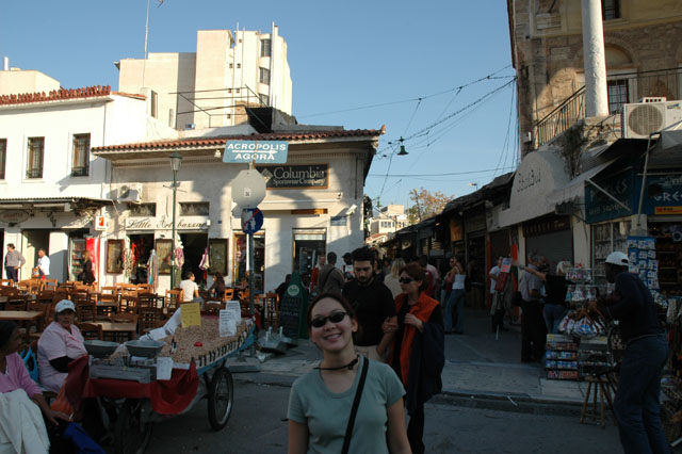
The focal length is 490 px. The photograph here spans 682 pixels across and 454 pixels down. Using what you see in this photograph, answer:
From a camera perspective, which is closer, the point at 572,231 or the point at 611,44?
the point at 572,231

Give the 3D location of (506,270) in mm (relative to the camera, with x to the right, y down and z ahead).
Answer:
(3175, 827, 9352)

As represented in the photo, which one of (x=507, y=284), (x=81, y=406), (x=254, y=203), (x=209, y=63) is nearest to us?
(x=81, y=406)

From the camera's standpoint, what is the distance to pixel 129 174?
1727cm

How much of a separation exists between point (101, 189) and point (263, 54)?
102 feet

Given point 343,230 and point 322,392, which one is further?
point 343,230

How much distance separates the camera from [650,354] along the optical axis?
3.83 m

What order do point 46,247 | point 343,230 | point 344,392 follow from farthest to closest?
point 46,247
point 343,230
point 344,392

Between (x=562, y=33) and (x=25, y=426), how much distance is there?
1430cm

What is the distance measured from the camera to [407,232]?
90.7ft

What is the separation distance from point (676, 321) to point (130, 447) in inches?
226

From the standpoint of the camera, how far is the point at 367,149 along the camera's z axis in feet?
50.8

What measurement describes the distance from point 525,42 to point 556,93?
169cm

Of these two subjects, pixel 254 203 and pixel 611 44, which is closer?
pixel 254 203

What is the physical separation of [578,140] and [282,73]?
1594 inches

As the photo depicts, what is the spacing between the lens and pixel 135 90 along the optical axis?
38.0 meters

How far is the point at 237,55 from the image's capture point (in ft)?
139

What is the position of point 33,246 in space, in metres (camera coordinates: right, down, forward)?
(-11.83, 0.76, 18.78)

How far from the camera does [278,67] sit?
45.4 meters

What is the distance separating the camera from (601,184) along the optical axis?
917cm

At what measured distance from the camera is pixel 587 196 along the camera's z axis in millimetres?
9477

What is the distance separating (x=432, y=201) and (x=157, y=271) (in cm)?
3905

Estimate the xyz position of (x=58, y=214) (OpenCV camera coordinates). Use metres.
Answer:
(-10.20, -0.44, 17.59)
